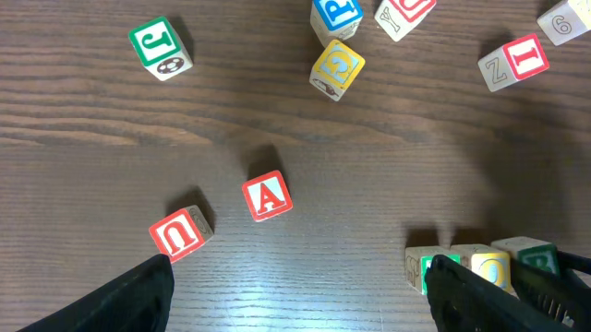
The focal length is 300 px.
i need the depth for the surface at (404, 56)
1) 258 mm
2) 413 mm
1) 258 mm
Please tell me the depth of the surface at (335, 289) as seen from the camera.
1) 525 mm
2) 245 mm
2) 245 mm
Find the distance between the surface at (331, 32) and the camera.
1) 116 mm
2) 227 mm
2) 227 mm
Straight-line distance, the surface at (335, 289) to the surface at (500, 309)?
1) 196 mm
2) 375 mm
1) 196 mm
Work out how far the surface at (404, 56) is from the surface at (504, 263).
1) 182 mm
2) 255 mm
1) 182 mm
